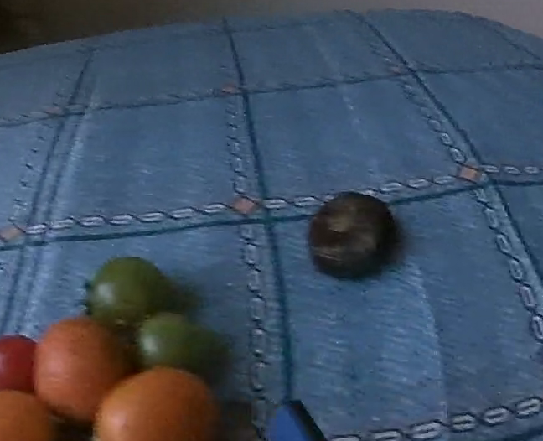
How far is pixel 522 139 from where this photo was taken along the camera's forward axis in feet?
0.983

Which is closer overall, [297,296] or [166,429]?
[166,429]

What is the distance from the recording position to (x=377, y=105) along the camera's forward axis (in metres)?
0.334

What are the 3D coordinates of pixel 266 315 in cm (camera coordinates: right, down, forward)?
(-0.1, 4.0, 21.5)

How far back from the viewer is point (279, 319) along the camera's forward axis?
213mm

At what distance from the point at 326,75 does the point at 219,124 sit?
10.0 cm

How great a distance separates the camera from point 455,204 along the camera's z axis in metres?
0.259

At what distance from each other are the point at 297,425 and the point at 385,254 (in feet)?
0.440

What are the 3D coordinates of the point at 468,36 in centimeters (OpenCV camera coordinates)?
(19.0, -16.5, 42.8)

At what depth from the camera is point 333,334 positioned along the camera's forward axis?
208mm

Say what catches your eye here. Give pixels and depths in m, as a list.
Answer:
- blue patterned cloth (365, 123): 0.318 m
- dark fruit (353, 234): 0.222 m

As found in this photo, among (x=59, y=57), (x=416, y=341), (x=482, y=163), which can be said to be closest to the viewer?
(x=416, y=341)

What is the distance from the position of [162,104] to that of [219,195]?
0.117m

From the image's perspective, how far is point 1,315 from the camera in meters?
0.212

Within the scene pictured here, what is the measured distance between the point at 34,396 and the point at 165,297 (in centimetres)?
6.5

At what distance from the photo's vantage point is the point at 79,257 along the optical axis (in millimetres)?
239

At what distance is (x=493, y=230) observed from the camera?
0.245 meters

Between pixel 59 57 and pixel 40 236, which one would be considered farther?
pixel 59 57
